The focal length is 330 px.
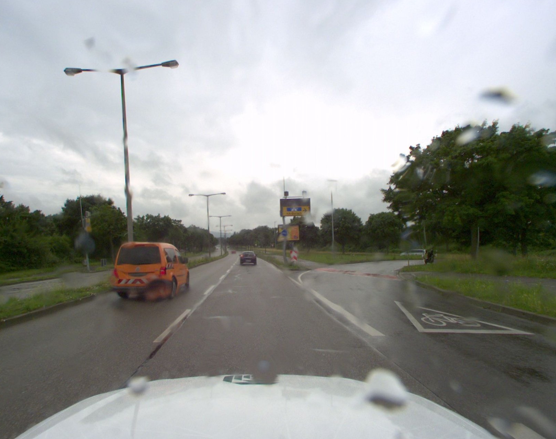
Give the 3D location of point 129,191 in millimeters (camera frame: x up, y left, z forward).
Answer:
(1387, 7410, 16032)

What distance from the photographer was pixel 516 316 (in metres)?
8.00

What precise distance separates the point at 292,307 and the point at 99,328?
15.5 ft

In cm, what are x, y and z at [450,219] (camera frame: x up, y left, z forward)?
(-12, -1340, 2801)

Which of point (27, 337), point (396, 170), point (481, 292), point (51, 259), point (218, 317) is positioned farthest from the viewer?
point (51, 259)

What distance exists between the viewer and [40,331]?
232 inches

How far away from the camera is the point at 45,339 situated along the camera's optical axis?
5411mm

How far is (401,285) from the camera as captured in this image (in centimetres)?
1480

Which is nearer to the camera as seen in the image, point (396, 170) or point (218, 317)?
point (218, 317)

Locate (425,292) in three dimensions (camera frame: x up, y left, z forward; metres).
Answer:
(-2.60, -5.19, 12.35)

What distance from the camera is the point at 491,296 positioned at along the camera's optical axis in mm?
9918

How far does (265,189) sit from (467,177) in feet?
61.9

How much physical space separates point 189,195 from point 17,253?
76.4 feet

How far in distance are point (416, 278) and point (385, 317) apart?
403 inches

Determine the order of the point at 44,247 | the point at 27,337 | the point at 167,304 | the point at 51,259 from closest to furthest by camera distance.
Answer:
the point at 27,337, the point at 167,304, the point at 44,247, the point at 51,259

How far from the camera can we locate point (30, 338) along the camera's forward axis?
17.9 ft

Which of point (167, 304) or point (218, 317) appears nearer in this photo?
point (218, 317)

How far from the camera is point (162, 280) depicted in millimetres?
9040

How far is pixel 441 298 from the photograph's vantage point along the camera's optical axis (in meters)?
10.9

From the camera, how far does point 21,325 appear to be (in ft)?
20.8

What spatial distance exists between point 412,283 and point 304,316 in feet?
34.5

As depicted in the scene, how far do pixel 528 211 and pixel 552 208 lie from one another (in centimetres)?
420

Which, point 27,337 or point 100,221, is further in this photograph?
point 100,221
